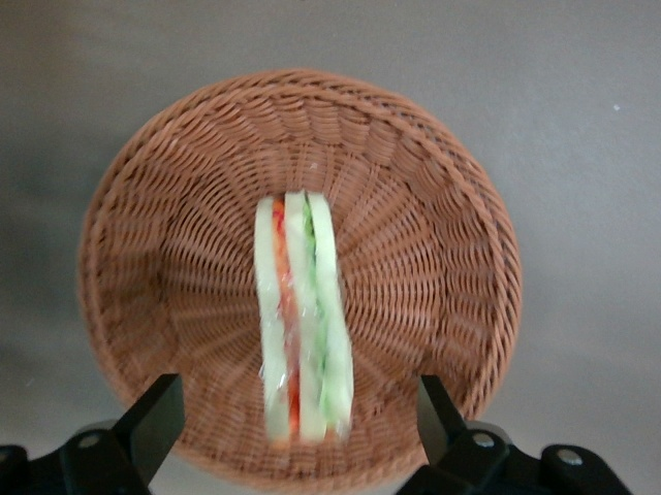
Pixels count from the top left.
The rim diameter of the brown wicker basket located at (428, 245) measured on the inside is 272 millimeters.
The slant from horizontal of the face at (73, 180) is 0°.
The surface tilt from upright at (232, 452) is 32°.
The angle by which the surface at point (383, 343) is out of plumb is 87°.
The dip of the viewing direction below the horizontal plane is 78°.
